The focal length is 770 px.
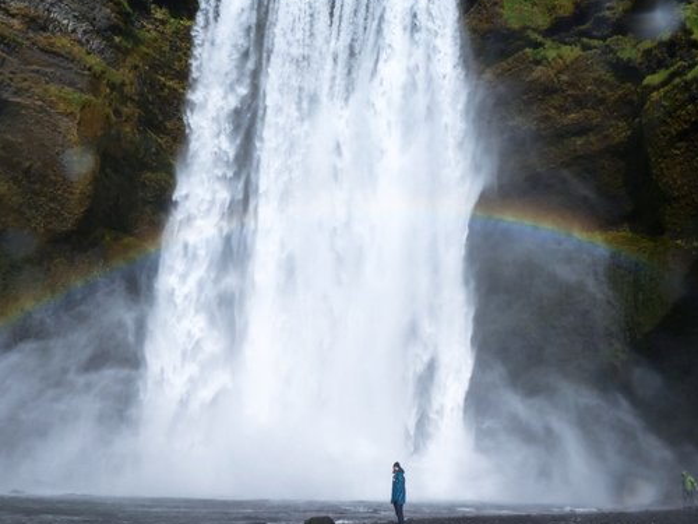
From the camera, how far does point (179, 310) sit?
4012cm

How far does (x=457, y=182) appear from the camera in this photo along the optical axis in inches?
1544

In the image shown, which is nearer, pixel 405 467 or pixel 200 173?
pixel 405 467

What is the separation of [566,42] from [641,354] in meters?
15.7

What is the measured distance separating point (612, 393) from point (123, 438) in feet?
75.3

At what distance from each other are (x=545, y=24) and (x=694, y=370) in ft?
60.8

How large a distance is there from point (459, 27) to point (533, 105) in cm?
713

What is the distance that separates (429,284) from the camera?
38386 mm

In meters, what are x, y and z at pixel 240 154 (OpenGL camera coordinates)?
(-6.03, 6.03, -43.57)

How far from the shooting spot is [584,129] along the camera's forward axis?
1362 inches

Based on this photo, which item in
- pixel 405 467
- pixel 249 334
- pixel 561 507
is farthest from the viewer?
pixel 249 334

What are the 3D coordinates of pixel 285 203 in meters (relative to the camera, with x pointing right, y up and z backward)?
(-3.43, 3.19, -42.14)

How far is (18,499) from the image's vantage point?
2700 centimetres

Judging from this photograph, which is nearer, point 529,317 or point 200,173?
point 529,317

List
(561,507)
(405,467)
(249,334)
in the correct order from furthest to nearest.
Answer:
(249,334), (405,467), (561,507)

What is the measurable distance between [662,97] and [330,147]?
1800 cm

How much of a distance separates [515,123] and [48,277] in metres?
23.3

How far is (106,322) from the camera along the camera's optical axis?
127 feet

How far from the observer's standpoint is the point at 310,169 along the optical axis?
138ft

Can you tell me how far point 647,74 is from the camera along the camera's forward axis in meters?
33.0

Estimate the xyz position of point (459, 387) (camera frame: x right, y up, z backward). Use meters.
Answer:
(5.22, -5.89, -35.73)

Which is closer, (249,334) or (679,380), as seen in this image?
(679,380)

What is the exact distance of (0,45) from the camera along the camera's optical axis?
3661cm
